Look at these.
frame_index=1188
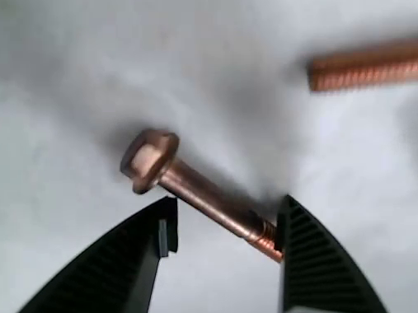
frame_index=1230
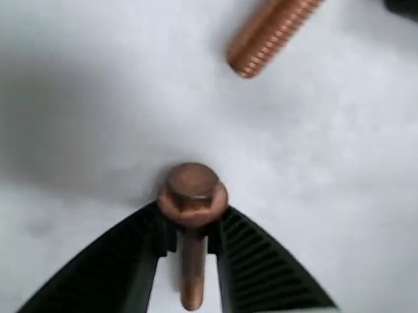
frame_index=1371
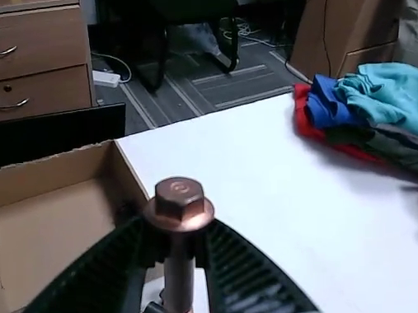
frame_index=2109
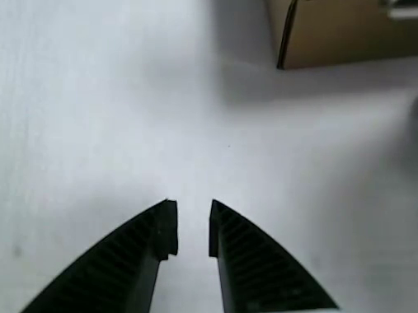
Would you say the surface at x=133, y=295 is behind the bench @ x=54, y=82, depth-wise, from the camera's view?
no
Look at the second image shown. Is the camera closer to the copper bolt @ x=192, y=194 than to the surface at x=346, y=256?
yes
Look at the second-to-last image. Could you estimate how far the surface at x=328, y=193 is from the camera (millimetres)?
456
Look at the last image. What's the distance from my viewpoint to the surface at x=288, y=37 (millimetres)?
163
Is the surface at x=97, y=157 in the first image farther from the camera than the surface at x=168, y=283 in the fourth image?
no
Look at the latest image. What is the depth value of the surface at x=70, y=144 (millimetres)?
182
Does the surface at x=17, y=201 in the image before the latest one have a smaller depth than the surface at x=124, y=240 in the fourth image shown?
no
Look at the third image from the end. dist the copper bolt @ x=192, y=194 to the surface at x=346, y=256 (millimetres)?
74
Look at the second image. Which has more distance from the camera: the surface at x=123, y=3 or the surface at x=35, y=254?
surface at x=35, y=254
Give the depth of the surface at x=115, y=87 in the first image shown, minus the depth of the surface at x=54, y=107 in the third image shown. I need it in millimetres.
-1117
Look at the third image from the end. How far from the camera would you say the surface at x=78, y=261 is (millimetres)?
98
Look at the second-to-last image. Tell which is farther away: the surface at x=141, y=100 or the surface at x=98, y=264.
surface at x=141, y=100
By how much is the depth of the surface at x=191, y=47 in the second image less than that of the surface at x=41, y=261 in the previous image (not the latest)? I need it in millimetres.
257
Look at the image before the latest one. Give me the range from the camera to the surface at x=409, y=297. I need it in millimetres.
365
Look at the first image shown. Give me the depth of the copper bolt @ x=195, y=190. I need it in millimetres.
118
